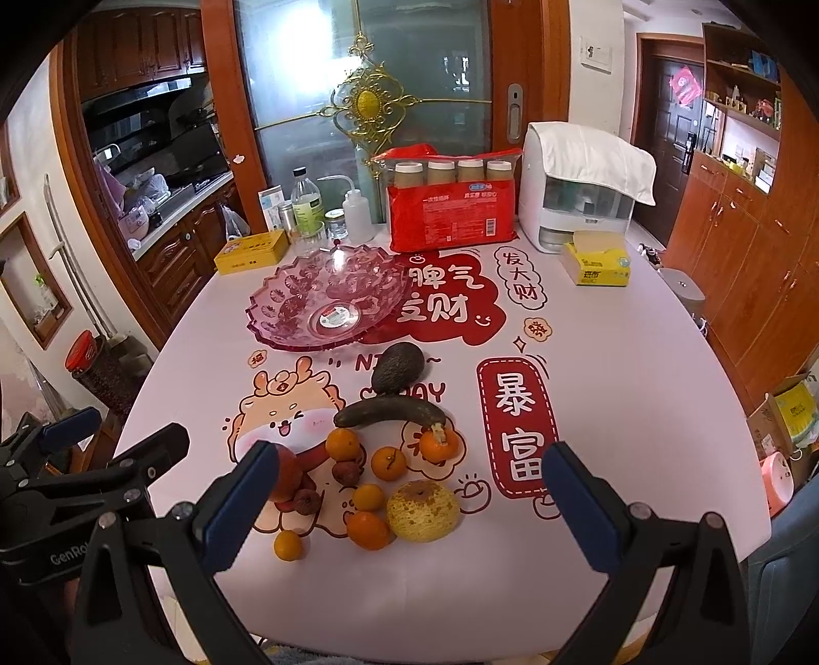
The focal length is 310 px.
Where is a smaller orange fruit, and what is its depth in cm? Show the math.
Location: (388, 463)
Endpoints: (370, 463), (406, 463)
Apparent size = 406 - 370 = 36 px
Real size ≈ 4.0 cm
Depth = focal length * real size / apparent size = 310 * 4.0 / 36 = 34.4 cm
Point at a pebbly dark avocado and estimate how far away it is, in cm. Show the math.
Location: (399, 366)
Endpoints: (375, 391), (418, 347)
Apparent size = sqrt((418 - 375)^2 + (391 - 347)^2) = 62 px
Real size ≈ 8.0 cm
Depth = focal length * real size / apparent size = 310 * 8.0 / 62 = 40.0 cm
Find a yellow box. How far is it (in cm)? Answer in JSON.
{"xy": [260, 250], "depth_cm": 65.6}
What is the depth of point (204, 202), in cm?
141.3
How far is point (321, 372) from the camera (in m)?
0.46
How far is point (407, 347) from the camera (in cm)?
41.1
